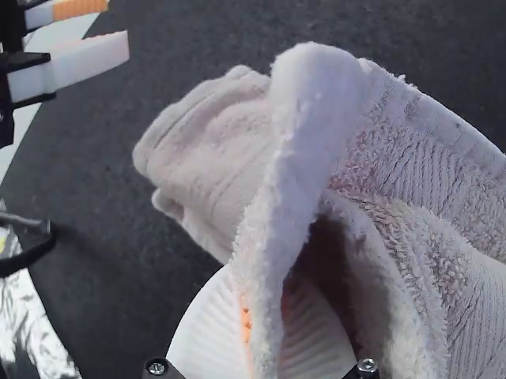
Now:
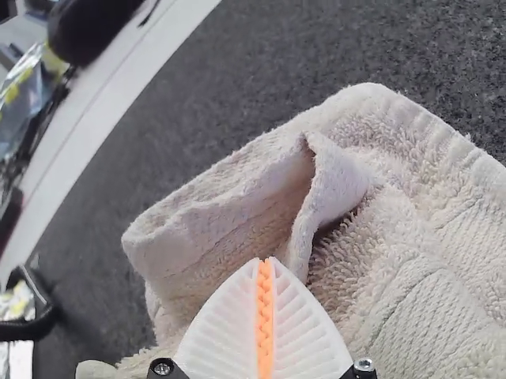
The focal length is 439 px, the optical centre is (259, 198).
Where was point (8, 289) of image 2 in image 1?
out of view
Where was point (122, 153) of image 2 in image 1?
[69, 99]
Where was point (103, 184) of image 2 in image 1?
[57, 124]
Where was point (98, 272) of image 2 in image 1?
[78, 178]
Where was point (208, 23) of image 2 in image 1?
out of view
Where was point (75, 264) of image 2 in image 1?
[50, 186]
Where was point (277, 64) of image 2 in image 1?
[186, 19]
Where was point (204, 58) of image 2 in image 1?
[123, 22]
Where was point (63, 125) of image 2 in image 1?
out of view
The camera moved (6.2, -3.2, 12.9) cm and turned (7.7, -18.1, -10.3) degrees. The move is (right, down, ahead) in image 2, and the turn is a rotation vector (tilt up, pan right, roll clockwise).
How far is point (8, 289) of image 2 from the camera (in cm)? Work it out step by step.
Match in image 1: out of view, so can't triangulate
Estimated depth ≈ 38.4 cm
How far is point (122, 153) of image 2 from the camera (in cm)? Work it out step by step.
Match in image 1: (69, 99)
Lens distortion: too large to triangulate
Estimated depth ≈ 32.6 cm
